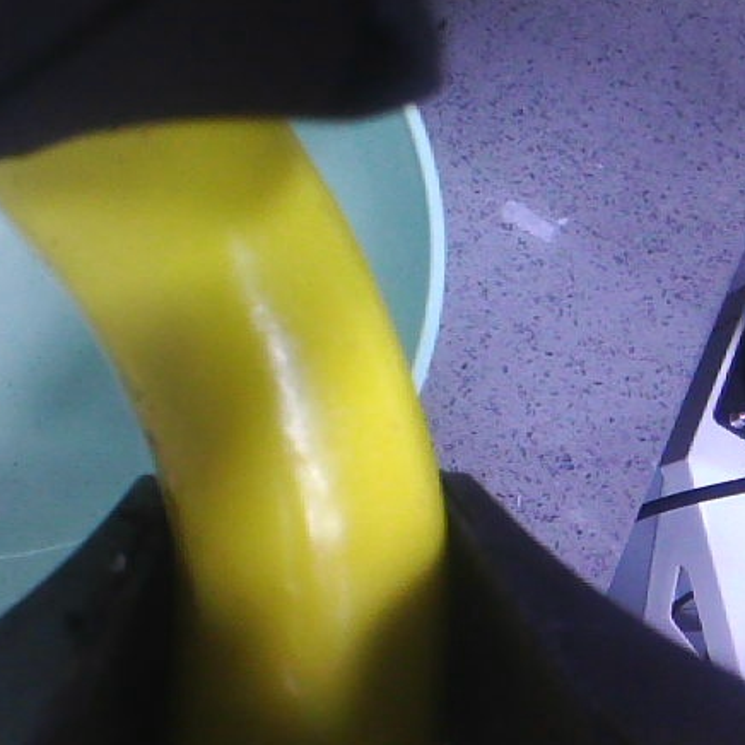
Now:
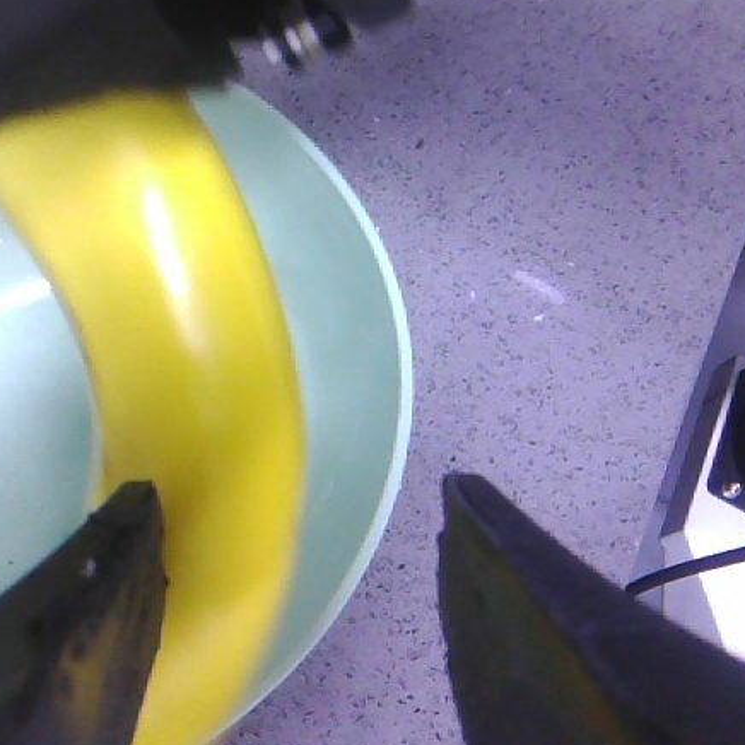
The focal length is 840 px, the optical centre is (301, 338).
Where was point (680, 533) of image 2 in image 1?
[683, 462]
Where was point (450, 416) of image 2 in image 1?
[463, 320]
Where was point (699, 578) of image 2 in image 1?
[698, 508]
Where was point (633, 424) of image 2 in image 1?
[656, 339]
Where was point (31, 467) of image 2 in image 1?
[6, 350]
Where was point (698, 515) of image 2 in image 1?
[702, 443]
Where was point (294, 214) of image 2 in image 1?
hidden
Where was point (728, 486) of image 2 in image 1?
[736, 415]
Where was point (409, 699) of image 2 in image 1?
hidden
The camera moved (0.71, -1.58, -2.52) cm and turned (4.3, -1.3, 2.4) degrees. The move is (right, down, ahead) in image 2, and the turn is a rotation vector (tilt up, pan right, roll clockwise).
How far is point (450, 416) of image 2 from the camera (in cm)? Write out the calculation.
Same point in image 1: (463, 320)
Lens distortion: small
Corrected for the turn = (463, 320) rotated by (-4.3, 1.3, -2.4) degrees = (483, 376)
Parallax in y = 376 - 416 = -40 px
Pixels from centre = 376 - 338 = 38 px
Depth = (focal length * move down - pixels from centre * move ahead) / parallax = (840 * (-1.58) - 38 * (-2.52)) / (-40) = (-1327.2 - (-95.76)) / (-40) = -1231.44 / (-40) = 30.8 cm
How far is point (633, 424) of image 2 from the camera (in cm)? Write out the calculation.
Same point in image 1: (656, 339)
Lens distortion: small
Corrected for the turn = (656, 339) rotated by (-4.3, 1.3, -2.4) degrees = (681, 387)
Parallax in x = 681 - 633 = 48 px
Pixels from centre = 681 - 301 = 380 px
Depth = (focal length * move right - pixels from centre * move ahead) / parallax = (840 * 0.71 - 380 * (-2.52)) / 48 = (596.4 - (-957.6)) / 48 = 1554 / 48 = 32.4 cm
